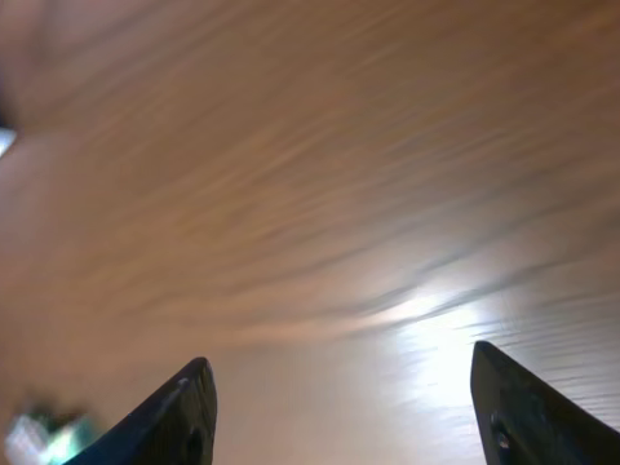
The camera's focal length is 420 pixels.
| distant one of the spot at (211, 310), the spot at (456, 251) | spot at (211, 310) |
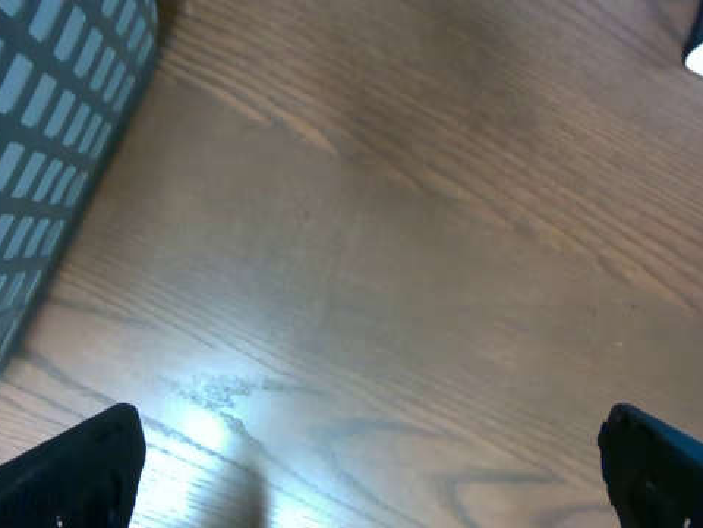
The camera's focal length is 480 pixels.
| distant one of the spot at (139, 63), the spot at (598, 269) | spot at (598, 269) |
